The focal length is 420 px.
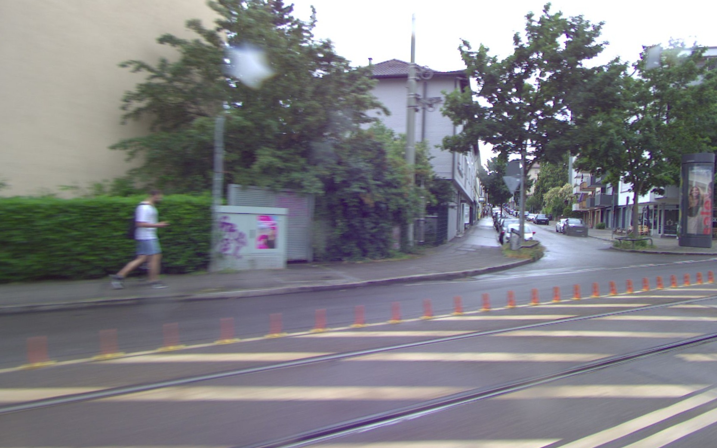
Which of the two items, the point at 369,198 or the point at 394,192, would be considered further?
the point at 394,192

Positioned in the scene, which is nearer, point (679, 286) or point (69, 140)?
point (679, 286)

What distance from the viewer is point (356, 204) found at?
13333 mm

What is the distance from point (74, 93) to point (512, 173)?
50.8ft

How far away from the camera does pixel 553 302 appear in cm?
745

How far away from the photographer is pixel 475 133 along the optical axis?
782 inches

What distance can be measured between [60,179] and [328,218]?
24.2ft

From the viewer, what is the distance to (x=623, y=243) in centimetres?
2354

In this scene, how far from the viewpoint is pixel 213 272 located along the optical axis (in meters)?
8.58

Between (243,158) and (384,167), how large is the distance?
4826mm

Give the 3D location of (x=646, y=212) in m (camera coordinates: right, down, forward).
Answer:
(25.95, -0.97, 36.98)

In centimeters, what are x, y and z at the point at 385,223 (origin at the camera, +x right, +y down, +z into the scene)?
(90, -3, 1380)

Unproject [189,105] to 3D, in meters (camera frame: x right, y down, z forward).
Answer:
(-5.34, -3.61, 13.61)

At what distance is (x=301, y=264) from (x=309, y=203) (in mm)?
1894

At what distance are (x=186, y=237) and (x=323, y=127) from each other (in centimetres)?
562

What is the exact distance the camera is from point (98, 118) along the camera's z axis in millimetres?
12677

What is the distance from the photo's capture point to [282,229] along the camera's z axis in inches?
447

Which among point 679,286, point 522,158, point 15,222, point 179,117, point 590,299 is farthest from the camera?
point 522,158

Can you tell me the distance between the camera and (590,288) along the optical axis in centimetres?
847

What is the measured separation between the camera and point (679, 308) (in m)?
6.94

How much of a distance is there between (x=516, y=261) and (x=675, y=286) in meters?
6.16

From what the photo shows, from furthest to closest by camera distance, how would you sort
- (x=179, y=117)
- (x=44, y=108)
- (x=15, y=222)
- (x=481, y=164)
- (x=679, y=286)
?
(x=481, y=164) > (x=179, y=117) > (x=44, y=108) > (x=679, y=286) > (x=15, y=222)

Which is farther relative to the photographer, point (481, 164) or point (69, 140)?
point (481, 164)
